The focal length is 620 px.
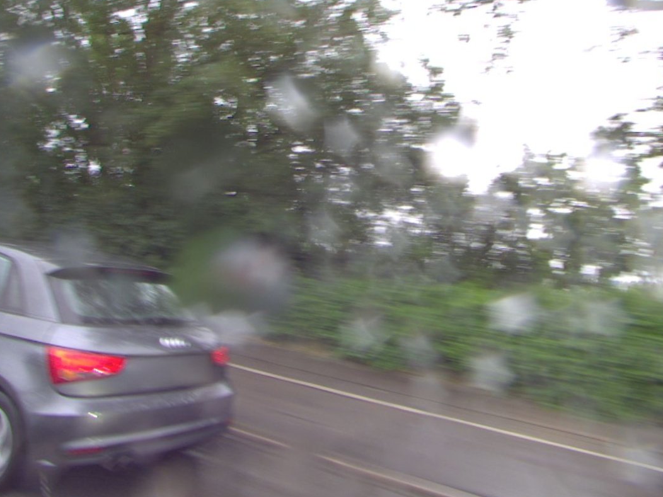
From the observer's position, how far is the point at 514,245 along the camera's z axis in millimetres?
14060

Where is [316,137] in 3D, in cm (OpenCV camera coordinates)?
(-29, -197, 1164)

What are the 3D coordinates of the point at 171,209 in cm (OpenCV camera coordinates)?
(-314, -73, 1225)

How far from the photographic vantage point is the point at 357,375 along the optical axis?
871cm

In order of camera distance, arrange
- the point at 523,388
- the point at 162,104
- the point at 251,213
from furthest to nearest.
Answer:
the point at 162,104 → the point at 251,213 → the point at 523,388

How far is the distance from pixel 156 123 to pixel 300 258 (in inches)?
186

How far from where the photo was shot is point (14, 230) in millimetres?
14131

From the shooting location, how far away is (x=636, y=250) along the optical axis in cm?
1373

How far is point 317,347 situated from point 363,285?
127 centimetres

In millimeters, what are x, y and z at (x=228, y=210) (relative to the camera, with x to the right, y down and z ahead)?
(-1876, -659, 11378)

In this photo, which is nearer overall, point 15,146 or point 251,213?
point 251,213

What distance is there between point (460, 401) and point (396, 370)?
1.37 metres

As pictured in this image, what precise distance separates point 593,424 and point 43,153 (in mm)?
12244

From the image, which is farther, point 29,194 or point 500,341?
point 29,194

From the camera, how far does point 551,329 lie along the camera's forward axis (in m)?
8.24

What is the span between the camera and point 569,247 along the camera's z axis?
13.2m

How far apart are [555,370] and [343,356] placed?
10.4 feet

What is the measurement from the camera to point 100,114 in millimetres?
13073

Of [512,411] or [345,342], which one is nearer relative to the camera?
[512,411]

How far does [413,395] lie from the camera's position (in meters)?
7.72

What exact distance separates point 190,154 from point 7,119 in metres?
5.89

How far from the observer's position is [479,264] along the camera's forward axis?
49.5ft

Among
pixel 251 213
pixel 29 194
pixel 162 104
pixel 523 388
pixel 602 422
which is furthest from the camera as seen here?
pixel 29 194
